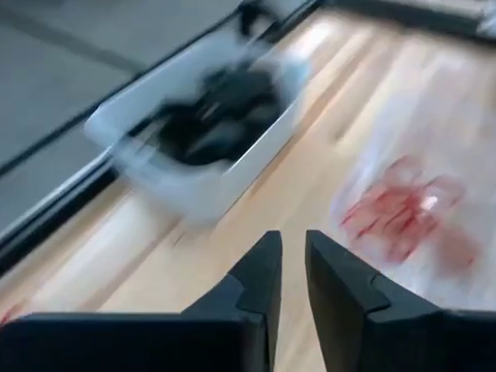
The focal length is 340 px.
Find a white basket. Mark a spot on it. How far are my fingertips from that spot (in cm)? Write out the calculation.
Where the fingertips would meet: at (296, 247), depth ≈ 11.0 cm
White basket: at (199, 190), depth ≈ 27.5 cm
Ahead = object depth - fingertip depth = 27.5 - 11.0 = 16.5 cm
Right of the fingertips ≈ -6.4 cm
Down from the fingertips ≈ -1.7 cm
Distance = √(ahead² + right² + down²) = √(16.5² + (-6.4)² + (-1.7)²) = 17.8 cm
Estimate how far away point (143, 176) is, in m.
0.302
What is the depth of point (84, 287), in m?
0.284
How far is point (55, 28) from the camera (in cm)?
251.3
